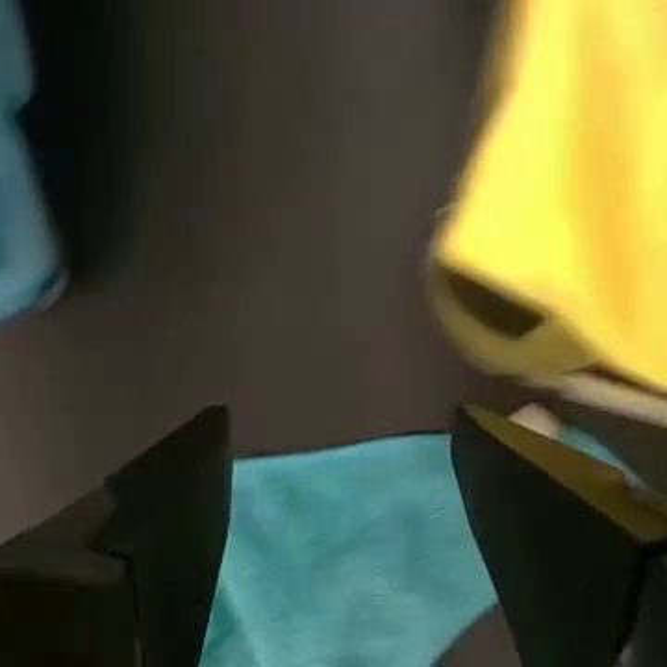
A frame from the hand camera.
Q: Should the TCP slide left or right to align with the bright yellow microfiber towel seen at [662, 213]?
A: Right!
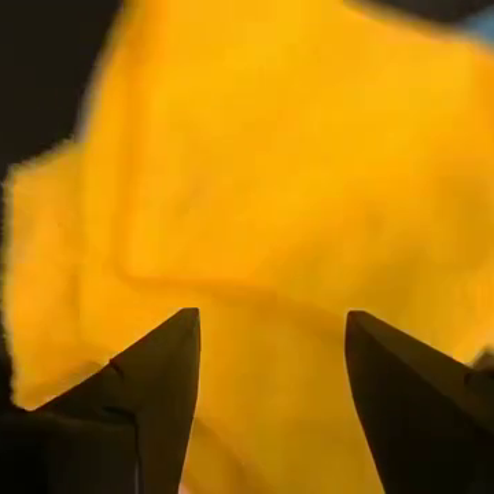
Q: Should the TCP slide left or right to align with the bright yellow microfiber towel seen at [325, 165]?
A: Right!
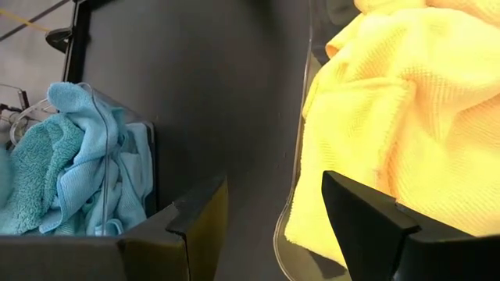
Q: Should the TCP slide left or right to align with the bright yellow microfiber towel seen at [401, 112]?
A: Right!
